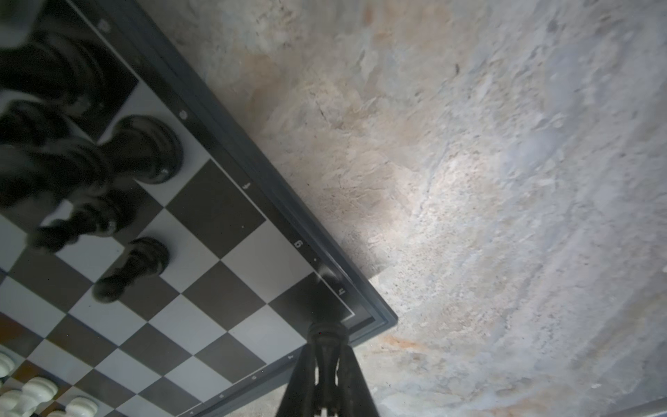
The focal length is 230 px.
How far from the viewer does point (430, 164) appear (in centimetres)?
9.6

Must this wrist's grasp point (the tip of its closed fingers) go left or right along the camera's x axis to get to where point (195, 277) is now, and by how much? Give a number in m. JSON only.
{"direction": "left", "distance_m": 0.053}

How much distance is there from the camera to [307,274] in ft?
0.32

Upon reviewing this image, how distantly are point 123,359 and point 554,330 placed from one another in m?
0.24

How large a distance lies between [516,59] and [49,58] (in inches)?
5.53

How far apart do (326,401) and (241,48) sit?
119 millimetres

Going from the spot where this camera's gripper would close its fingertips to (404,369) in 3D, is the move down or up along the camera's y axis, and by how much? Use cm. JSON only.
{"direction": "down", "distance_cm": 3.7}

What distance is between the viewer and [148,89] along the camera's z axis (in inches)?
2.82

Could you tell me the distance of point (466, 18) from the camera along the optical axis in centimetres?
7.6

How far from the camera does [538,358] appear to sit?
0.14 metres

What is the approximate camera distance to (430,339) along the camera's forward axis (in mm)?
137

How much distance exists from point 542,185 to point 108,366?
0.23 metres

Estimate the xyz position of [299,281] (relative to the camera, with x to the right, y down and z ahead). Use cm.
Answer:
(-0.9, 2.3, 9.8)

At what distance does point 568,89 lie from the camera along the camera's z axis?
3.26 inches

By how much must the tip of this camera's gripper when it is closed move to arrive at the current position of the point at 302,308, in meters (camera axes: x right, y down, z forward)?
(-0.008, -0.015, 0.010)

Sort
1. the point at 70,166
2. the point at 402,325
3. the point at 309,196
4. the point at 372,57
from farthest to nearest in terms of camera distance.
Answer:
the point at 402,325
the point at 309,196
the point at 372,57
the point at 70,166

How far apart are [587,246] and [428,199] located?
78 millimetres

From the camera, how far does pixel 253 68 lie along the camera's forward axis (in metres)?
0.09

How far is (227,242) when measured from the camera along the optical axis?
0.09m

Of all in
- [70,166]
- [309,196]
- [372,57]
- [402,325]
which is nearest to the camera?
[70,166]

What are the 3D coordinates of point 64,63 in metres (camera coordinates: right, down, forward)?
(-0.069, -0.041, 0.063)

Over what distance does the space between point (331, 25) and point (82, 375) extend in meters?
0.21

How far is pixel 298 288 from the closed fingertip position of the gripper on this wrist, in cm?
2.6

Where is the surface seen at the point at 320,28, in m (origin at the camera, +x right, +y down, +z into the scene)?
(0.000, -0.062, 0.080)

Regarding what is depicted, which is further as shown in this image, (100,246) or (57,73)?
(100,246)

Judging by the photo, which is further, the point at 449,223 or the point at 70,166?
the point at 449,223

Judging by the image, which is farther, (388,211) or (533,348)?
(533,348)
